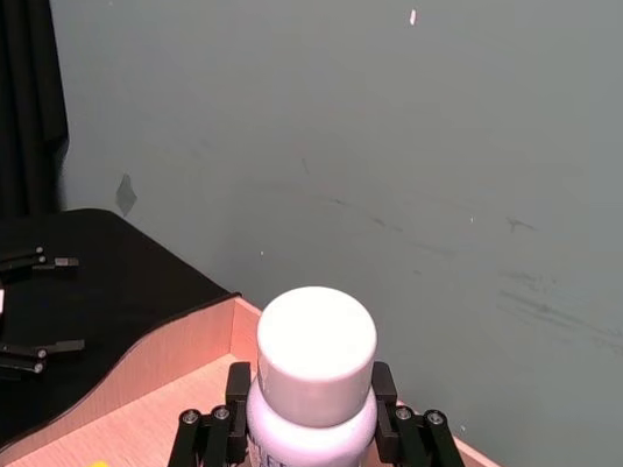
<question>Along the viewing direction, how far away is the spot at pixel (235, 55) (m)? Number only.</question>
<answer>0.536</answer>
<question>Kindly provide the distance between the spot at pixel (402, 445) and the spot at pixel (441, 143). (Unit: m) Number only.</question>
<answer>0.311</answer>
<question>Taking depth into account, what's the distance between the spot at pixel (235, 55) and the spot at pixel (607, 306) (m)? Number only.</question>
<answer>0.447</answer>
